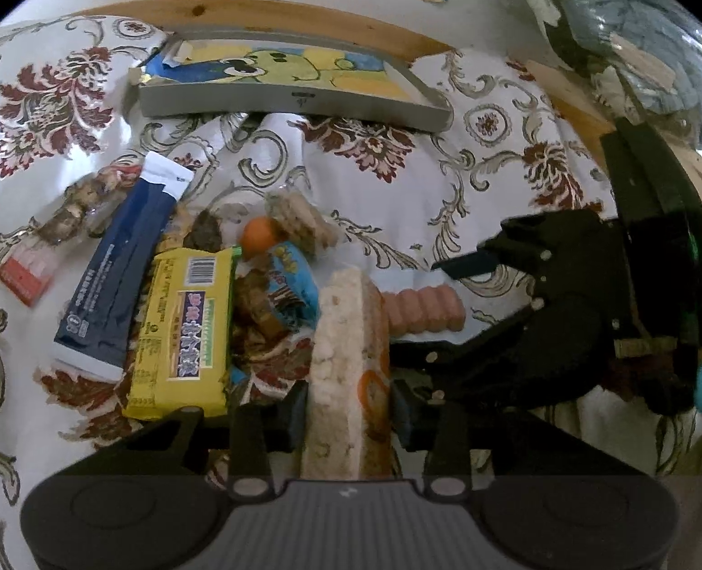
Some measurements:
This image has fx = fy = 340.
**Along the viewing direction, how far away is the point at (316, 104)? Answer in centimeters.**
31 cm, roughly.

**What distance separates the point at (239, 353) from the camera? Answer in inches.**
Depth: 7 in.

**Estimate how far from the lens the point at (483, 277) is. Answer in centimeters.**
27 cm or so.

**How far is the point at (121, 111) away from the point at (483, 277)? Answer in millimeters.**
Roughly 387 mm.

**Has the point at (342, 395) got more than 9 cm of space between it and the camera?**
yes

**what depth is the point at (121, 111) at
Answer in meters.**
Somewhere near 0.25 m.

